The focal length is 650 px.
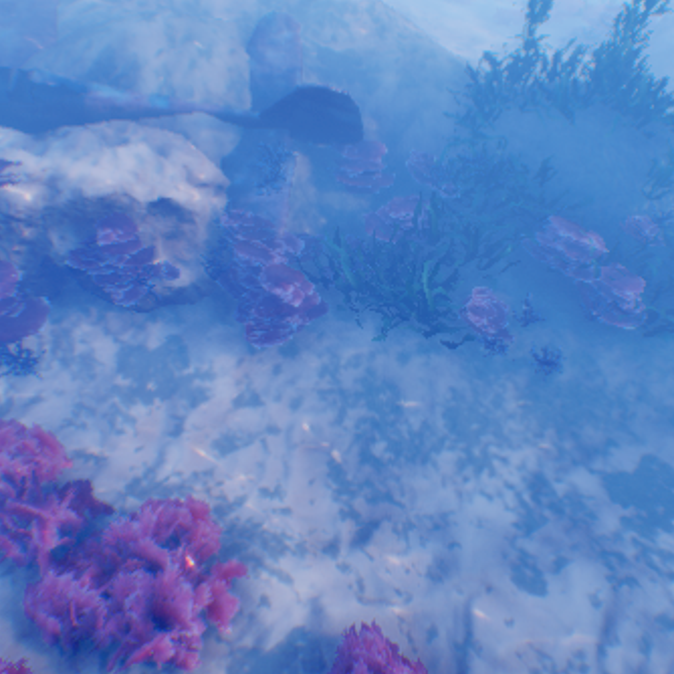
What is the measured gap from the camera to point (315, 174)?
12.9 m

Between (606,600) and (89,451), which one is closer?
(606,600)

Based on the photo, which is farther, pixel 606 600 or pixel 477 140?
pixel 477 140

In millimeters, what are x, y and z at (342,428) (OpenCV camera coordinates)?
(122, 1372, 10141)

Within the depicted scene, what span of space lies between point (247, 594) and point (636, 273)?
840 centimetres

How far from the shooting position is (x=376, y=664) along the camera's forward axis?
6.71m

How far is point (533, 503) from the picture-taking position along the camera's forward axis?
882cm

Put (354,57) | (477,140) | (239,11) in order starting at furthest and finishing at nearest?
(239,11)
(354,57)
(477,140)

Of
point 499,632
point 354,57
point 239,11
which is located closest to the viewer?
point 499,632

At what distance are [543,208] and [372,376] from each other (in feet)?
16.2

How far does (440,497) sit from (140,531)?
395 centimetres

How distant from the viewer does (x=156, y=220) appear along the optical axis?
1092 cm

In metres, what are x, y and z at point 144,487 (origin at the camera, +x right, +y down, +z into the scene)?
(-2.45, 1.90, 8.82)

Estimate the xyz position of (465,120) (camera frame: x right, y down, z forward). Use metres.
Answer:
(2.78, -4.69, 13.35)

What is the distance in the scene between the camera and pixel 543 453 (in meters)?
9.37

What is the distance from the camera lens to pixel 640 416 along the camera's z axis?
31.9ft

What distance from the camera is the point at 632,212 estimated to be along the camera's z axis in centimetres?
1213

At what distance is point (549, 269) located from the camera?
1181cm

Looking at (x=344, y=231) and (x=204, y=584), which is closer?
(x=204, y=584)

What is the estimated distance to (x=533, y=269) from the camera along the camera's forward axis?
39.5 feet

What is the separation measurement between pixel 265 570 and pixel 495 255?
267 inches

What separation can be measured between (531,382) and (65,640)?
7147mm

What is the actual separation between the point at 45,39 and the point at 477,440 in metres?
11.9
